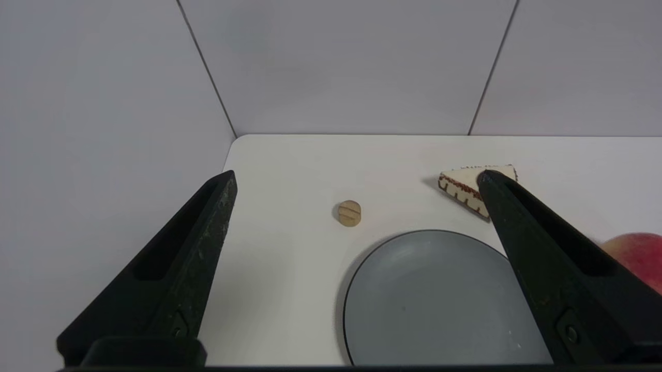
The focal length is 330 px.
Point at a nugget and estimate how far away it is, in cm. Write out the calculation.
Position in the image: (350, 213)
Edges: (349, 200), (349, 226)
Size in the image = 226 - 200 = 26 px
Actual size ≈ 3.6 cm
Depth = focal length · actual size / size in the image = 330 · 3.6 / 26 = 45.7 cm
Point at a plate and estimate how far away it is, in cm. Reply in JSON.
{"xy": [403, 330], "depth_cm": 37.8}
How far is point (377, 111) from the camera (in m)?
0.54
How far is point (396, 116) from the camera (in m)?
0.54
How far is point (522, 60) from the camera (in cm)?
44.3
